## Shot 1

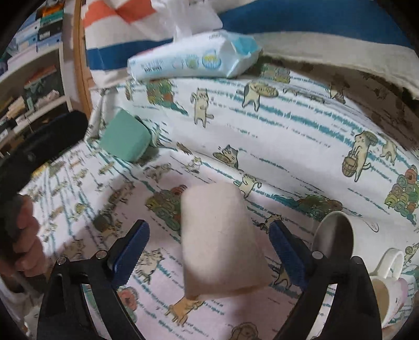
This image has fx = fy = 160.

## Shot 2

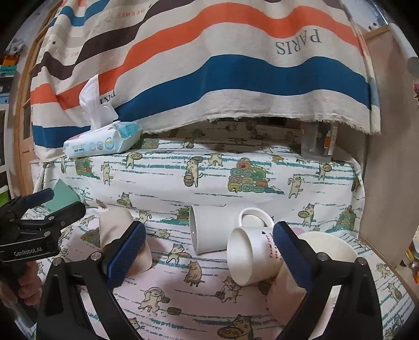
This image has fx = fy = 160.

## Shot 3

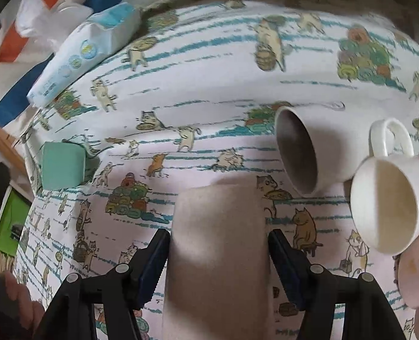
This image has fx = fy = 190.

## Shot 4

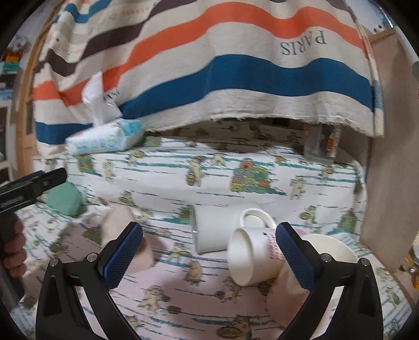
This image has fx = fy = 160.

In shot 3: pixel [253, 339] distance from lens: 55 mm
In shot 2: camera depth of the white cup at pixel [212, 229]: 217 mm
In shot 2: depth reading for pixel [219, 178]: 283 mm
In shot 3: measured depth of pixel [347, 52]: 109 mm
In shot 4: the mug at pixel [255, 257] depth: 152 mm
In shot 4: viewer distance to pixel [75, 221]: 272 mm
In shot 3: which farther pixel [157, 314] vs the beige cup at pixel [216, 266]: pixel [157, 314]
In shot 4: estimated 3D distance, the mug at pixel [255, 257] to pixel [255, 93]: 233 mm
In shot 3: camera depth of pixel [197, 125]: 228 mm
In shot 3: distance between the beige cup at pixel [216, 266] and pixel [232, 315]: 25 mm
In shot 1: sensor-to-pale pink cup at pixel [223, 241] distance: 110 mm
